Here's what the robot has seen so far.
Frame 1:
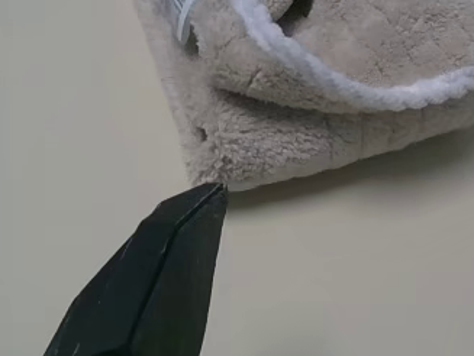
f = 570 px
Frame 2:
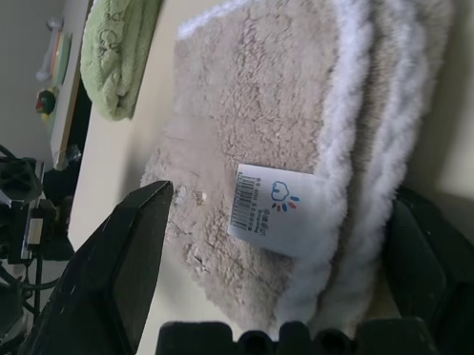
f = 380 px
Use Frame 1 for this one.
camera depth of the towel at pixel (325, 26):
9.1 in
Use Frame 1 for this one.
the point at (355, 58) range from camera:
8.6 in
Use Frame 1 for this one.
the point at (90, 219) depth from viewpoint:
8.1 in
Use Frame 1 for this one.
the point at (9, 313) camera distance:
7.3 in
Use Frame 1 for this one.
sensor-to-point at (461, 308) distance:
7.6 in
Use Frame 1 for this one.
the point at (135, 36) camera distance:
10.2 in
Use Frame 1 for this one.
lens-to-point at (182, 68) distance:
9.3 in
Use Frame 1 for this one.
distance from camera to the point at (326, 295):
7.6 in
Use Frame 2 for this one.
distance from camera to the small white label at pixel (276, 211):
4.8 in
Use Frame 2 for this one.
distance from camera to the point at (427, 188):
4.4 in
